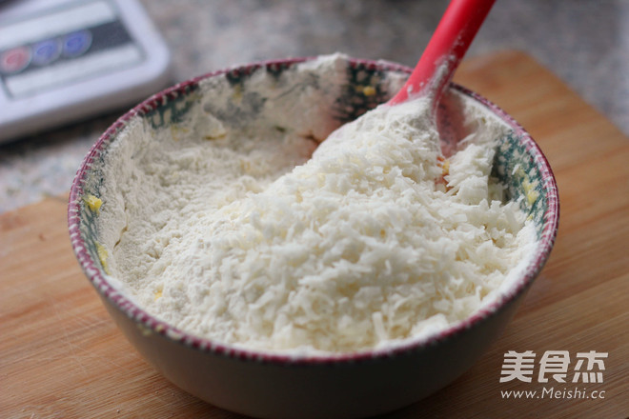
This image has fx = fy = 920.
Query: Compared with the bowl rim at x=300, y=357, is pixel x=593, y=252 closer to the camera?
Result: nope
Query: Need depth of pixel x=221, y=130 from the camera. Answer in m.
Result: 0.420 m
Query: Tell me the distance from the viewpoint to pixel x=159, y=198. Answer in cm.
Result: 38.5 cm
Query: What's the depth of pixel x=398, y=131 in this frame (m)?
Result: 0.375 m
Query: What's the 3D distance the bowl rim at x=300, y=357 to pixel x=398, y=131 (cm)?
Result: 12.5 cm
